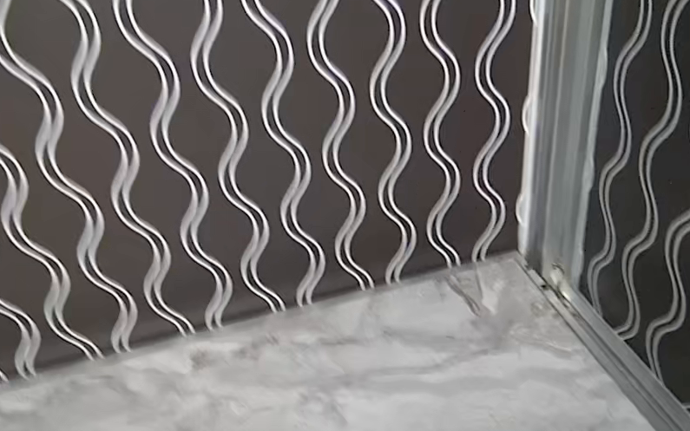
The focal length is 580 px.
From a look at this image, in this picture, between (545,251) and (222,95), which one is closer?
(222,95)

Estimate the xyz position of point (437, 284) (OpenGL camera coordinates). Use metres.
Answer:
(0.075, -0.056, -0.476)

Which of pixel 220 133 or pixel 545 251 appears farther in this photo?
pixel 545 251

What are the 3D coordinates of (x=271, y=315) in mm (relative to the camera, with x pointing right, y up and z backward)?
(-62, -80, -475)

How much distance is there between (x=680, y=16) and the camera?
0.36 m

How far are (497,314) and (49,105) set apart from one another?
0.35 metres

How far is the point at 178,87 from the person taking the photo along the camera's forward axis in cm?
42.0

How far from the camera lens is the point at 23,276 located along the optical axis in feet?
1.47

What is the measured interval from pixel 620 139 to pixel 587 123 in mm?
37

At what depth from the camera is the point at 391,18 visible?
43.3 cm

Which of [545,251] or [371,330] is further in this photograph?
[545,251]

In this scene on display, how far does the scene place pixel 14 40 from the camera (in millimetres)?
388

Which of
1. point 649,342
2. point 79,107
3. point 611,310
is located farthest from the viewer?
point 611,310

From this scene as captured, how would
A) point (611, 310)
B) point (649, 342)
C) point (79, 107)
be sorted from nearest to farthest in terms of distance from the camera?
point (79, 107)
point (649, 342)
point (611, 310)

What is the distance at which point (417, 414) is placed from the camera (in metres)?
0.37

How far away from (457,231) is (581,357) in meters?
0.15

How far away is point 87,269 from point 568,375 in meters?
0.37

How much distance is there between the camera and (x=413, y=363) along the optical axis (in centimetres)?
41.0

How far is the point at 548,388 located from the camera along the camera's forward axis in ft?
1.23

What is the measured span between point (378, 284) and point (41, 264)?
278mm

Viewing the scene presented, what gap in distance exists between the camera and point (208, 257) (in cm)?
47.6

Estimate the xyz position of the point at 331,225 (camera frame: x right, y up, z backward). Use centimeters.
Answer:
(-1.3, -1.1, -48.7)
